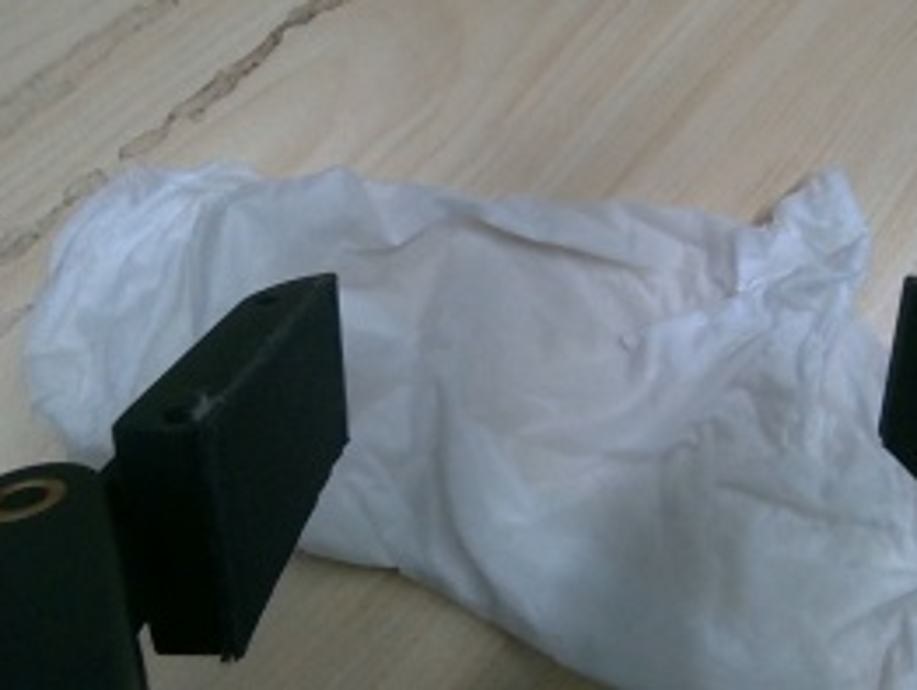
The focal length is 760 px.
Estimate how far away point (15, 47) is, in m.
0.15
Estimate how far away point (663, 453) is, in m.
0.13
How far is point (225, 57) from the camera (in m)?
0.15
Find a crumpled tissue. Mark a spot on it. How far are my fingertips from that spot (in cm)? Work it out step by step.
Where the fingertips would meet: pixel (614, 320), depth ≈ 11.4 cm
Crumpled tissue: pixel (561, 411), depth ≈ 13.2 cm
Ahead = object depth − fingertip depth = 13.2 − 11.4 = 1.8 cm
Right of the fingertips ≈ -0.7 cm
Down from the fingertips ≈ 1.7 cm
Straight-line distance = √(ahead² + right² + down²) = √(1.8² + (-0.7)² + 1.7²) = 2.6 cm
